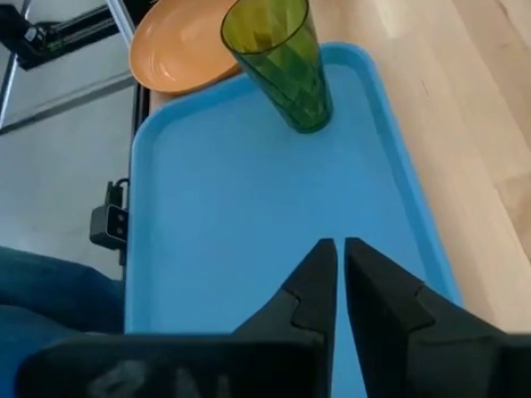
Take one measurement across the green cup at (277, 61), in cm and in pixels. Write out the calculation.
Actual span: about 8.0 cm
Opposite edges: (243, 70), (318, 52)
Apparent span = sqrt((318 - 243)^2 + (70 - 52)^2) = 77 px
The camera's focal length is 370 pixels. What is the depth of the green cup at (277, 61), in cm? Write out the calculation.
Distance from the camera = focal length * actual span / apparent span = 370 * 8.0 / 77 = 38.4 cm
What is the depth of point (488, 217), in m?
0.366
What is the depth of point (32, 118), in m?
2.227
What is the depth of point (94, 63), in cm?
226.0
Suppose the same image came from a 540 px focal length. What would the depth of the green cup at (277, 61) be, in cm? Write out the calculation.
Distance from the camera = focal length * actual span / apparent span = 540 * 8.0 / 77 = 56.1 cm
